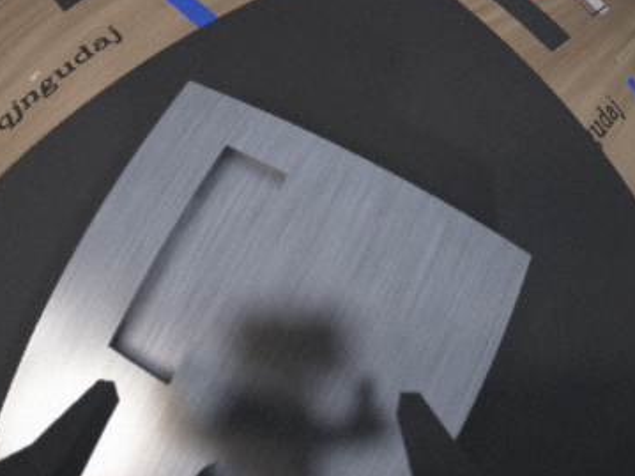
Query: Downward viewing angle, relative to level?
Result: 74 degrees
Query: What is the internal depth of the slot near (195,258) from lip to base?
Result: 0.6 centimetres
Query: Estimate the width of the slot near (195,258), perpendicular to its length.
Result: 2.1 centimetres
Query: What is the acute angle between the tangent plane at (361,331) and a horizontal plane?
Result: 0 degrees
